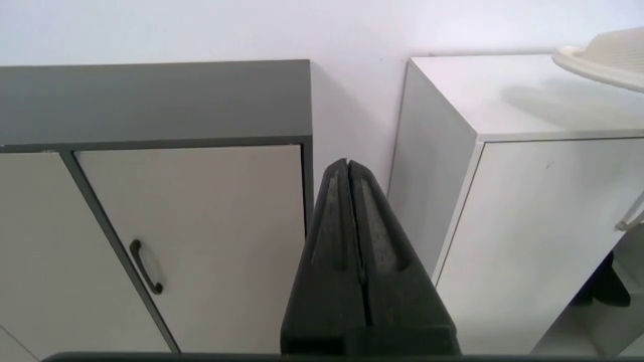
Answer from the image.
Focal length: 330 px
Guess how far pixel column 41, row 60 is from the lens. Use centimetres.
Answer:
about 56.7 cm
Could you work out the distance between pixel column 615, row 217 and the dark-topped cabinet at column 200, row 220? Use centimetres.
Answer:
about 54.9 cm
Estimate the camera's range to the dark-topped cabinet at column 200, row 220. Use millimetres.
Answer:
about 424 mm
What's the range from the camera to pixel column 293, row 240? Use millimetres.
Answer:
about 452 mm
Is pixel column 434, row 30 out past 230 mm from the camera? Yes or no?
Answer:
yes
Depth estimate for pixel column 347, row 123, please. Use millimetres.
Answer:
about 659 mm
